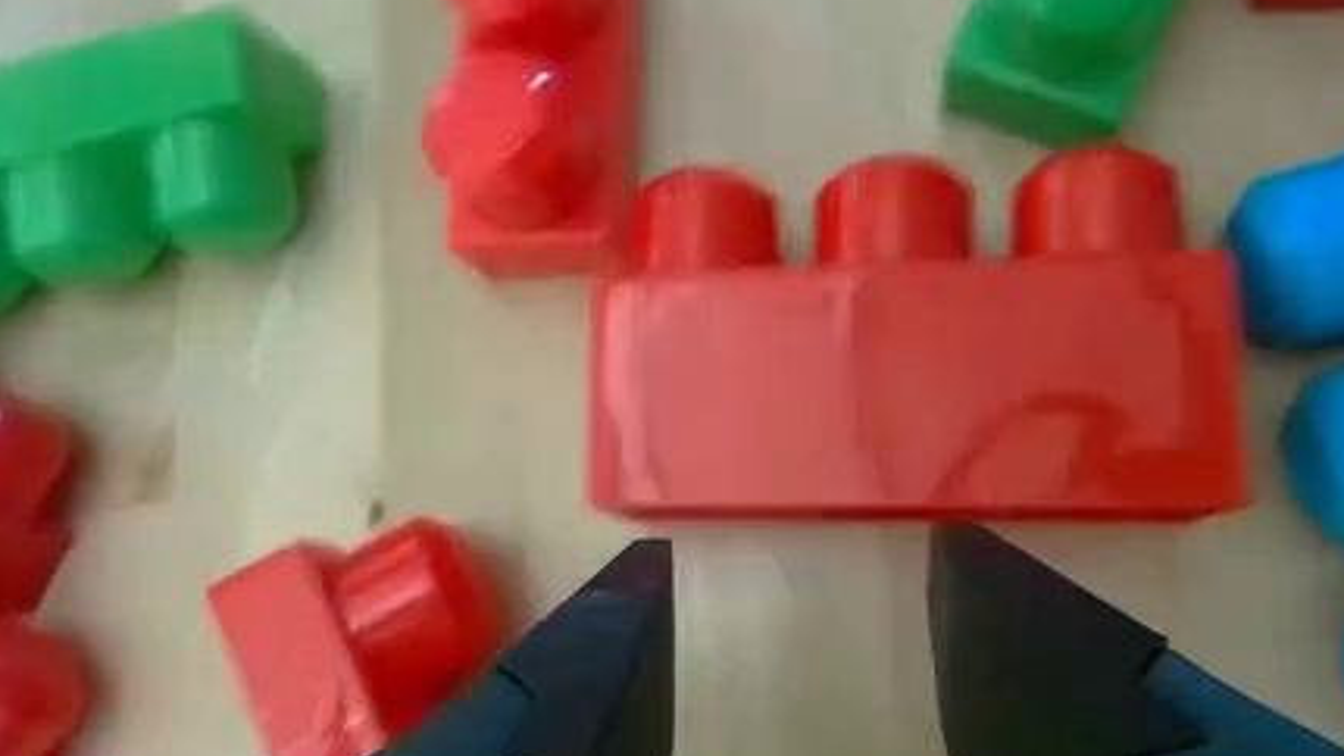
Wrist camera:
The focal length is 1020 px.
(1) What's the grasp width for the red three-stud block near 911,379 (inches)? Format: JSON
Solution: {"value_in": 2.2}
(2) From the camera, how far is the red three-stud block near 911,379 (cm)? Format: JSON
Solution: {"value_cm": 14.9}
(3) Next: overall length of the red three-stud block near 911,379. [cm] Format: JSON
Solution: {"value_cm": 9.3}
